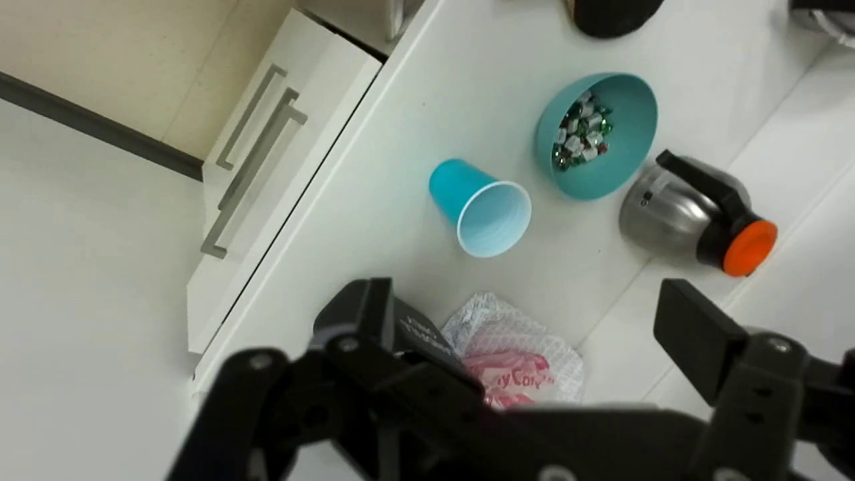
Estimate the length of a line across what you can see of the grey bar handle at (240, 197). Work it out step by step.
True size ≈ 24.8 cm
Edge pixels: (207, 254), (294, 108)
Size in pixels = √((294 - 207)² + (254 - 108)²) = 170 px
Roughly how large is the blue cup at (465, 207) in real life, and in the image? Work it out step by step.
True size ≈ 12.7 cm
Edge pixels: (430, 192), (523, 232)
Size in pixels = √((523 - 430)² + (232 - 192)²) = 101 px
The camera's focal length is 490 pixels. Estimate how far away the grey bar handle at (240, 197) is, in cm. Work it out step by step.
Depth = focal length × true size / size in pixels = 490 × 24.8 / 170 = 71.5 cm
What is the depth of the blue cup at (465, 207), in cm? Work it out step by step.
Depth = focal length × true size / size in pixels = 490 × 12.7 / 101 = 61.6 cm
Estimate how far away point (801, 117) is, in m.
0.832
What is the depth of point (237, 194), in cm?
67.8
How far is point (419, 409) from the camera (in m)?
0.086
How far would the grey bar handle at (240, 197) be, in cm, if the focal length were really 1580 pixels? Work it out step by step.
Depth = focal length × true size / size in pixels = 1580 × 24.8 / 170 = 230.5 cm
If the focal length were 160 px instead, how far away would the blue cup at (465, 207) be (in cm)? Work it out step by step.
Depth = focal length × true size / size in pixels = 160 × 12.7 / 101 = 20.1 cm
